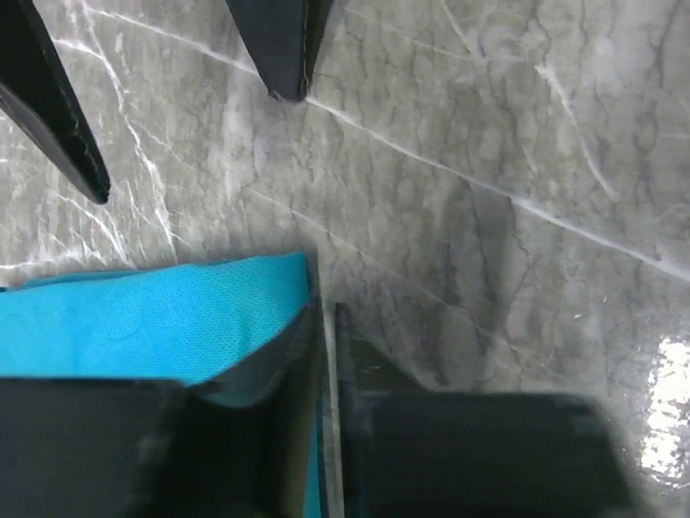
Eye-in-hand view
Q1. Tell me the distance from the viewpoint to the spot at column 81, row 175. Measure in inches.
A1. 4.1

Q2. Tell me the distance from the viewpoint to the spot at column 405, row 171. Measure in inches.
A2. 5.8

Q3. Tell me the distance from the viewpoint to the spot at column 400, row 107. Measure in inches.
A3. 5.8

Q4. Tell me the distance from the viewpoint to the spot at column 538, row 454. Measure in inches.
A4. 1.2

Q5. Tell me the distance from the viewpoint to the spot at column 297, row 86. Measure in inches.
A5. 6.2

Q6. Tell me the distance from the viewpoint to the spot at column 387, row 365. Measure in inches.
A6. 3.6

